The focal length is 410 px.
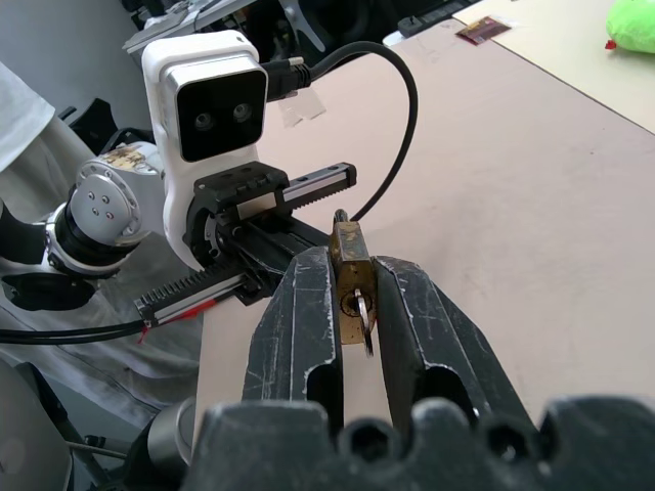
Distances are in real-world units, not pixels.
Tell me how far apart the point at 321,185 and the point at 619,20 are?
369 mm

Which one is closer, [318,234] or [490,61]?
[318,234]

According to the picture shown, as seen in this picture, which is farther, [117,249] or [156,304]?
[117,249]

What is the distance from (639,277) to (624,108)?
0.183 meters

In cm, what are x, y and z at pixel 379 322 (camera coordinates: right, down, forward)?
(1.2, 1.7, 8.9)

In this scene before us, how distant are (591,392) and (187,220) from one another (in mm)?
220

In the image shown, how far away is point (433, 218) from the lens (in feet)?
1.076

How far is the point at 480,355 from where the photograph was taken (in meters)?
0.065

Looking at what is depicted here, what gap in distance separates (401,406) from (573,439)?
2.6 cm

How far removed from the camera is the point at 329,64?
205mm

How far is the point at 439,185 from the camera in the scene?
353 millimetres

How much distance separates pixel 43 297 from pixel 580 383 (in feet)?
1.208

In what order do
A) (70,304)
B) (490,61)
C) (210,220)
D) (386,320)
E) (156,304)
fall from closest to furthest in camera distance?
1. (386,320)
2. (156,304)
3. (210,220)
4. (70,304)
5. (490,61)

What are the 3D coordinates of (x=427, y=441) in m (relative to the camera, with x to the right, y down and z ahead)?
(0.013, 0.024, 0.050)

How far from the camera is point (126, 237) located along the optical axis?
27.8 cm

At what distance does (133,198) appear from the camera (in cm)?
24.9

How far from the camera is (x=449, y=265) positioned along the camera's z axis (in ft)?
0.952

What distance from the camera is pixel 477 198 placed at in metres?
0.326

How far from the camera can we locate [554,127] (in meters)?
0.355

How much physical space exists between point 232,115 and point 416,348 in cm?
13.6

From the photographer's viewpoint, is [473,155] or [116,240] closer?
[116,240]

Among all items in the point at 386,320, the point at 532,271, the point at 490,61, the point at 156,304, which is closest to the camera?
the point at 386,320

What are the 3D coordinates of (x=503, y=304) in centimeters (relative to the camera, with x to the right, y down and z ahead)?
(11.4, 3.7, 25.5)
